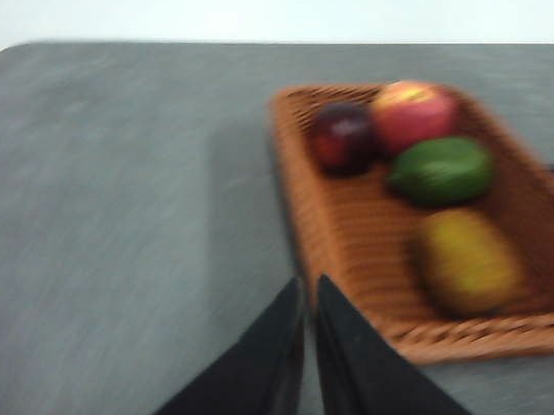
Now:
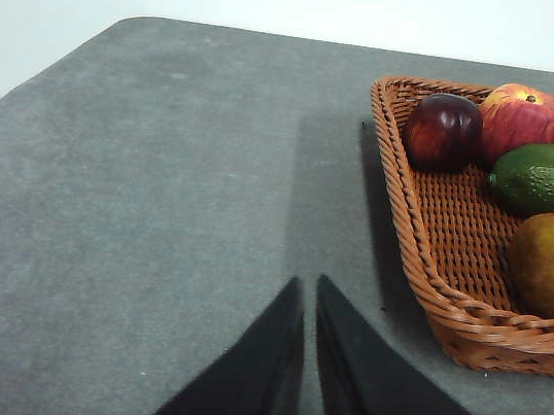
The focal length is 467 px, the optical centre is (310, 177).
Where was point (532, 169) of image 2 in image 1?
[427, 166]
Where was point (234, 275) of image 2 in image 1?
[159, 325]
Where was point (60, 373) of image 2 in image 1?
out of view
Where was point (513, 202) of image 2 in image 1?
[413, 197]
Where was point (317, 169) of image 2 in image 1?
[231, 191]
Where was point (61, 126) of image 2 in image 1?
out of view
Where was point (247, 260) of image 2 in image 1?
[171, 305]
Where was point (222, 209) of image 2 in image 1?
[139, 255]
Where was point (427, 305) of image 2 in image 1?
hidden
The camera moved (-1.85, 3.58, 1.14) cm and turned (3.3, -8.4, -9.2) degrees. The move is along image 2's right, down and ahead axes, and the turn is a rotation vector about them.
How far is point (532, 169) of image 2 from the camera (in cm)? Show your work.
Same point in image 1: (427, 166)
Lens distortion: small
With the camera's turn undone = (427, 166) rotated by (-3.3, 8.4, 9.2) degrees = (501, 218)
Parallax in y = 218 - 169 = 49 px
Pixels from centre = 218 - 177 = 41 px
Depth = (focal length × move down - pixels from centre × move ahead) / parallax = (467 × 3.58 - 41 × 1.14) / 49 = (1671.86 - 46.74) / 49 = 1625.12 / 49 = 33.2 cm
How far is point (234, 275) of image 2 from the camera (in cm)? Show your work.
Same point in image 1: (159, 325)
Lens distortion: small
With the camera's turn undone = (159, 325) rotated by (-3.3, 8.4, 9.2) degrees = (206, 328)
Parallax in y = 328 - 275 = 53 px
Pixels from centre = 328 - 177 = 151 px
Depth = (focal length × move down - pixels from centre × move ahead) / parallax = (467 × 3.58 - 151 × 1.14) / 53 = (1671.86 - 172.14) / 53 = 1499.72 / 53 = 28.3 cm
